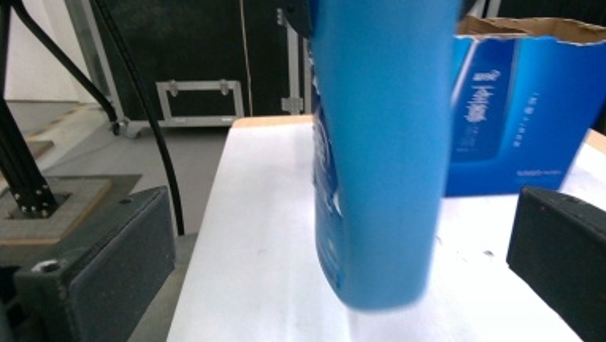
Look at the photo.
the spot at (194,56) distance from lens = 1671 mm
depth reading for the carton @ (521,106) = 312 mm
the spot at (97,73) vs the spot at (508,84) closest = the spot at (508,84)
the spot at (211,317) depth estimate = 244 mm
